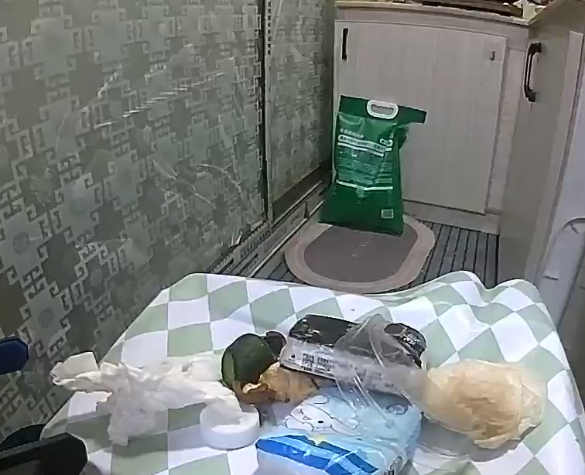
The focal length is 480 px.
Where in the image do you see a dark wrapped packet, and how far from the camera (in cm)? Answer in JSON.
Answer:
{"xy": [349, 345], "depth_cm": 23.3}

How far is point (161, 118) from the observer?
0.789 m

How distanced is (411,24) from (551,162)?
0.950 meters

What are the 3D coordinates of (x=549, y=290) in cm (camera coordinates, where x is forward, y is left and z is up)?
(60.6, -36.5, -6.2)

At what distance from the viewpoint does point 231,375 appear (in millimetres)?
253

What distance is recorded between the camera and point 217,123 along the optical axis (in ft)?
3.150

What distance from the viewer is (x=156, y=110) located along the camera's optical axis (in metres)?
0.771

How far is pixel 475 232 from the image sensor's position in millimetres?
1501

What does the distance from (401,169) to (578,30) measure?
1.050m

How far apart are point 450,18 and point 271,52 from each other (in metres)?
0.572

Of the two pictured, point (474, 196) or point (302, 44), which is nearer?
point (302, 44)

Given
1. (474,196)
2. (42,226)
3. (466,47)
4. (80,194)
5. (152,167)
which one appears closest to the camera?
(42,226)

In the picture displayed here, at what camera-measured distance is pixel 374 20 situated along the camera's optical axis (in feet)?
4.507

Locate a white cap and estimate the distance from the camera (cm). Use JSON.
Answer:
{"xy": [229, 428], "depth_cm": 21.7}

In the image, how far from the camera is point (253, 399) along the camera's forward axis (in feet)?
0.778

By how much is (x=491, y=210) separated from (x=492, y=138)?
0.825 ft

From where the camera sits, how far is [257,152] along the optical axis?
3.796 ft

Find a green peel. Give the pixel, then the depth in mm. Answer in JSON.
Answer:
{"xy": [248, 360], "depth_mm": 255}

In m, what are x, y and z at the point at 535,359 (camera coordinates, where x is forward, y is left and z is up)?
(0.258, -0.150, -0.070)

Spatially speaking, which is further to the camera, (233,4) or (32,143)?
(233,4)

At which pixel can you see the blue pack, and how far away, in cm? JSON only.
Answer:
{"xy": [341, 451], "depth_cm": 17.9}
